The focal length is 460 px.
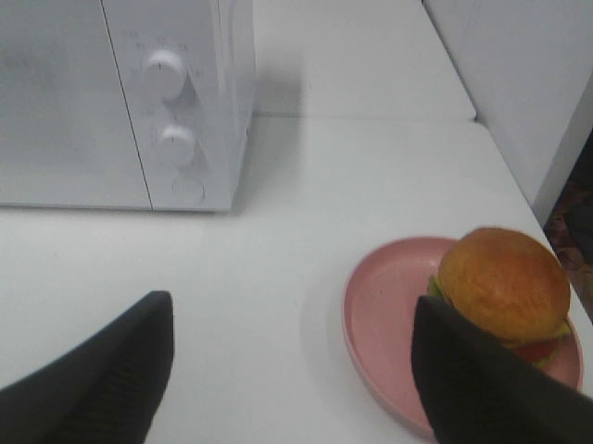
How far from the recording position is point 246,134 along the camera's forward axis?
2.041 ft

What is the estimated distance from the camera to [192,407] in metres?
0.383

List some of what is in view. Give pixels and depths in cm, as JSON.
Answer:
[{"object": "pink plate", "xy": [389, 315], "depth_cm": 43.5}, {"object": "burger", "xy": [502, 282], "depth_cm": 32.5}]

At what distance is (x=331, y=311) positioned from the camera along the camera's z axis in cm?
44.5

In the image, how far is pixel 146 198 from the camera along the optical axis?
1.730 feet

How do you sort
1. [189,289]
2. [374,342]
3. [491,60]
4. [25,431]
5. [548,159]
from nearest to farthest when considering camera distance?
1. [25,431]
2. [374,342]
3. [189,289]
4. [548,159]
5. [491,60]

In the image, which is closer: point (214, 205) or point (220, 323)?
point (220, 323)

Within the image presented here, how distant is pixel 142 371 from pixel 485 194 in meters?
0.533

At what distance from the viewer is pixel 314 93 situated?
747 mm

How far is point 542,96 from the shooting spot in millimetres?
534

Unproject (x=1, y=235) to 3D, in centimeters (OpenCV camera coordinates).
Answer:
(-34.3, 3.5, 54.3)

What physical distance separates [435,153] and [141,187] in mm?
378

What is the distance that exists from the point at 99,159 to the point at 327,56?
489 millimetres

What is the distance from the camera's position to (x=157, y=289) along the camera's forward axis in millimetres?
475

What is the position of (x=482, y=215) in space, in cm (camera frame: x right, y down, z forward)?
(21.2, 1.1, 53.3)

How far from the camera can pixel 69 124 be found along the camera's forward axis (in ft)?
1.516

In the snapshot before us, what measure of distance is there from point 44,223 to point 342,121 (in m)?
0.418

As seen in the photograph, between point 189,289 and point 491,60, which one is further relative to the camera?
point 491,60
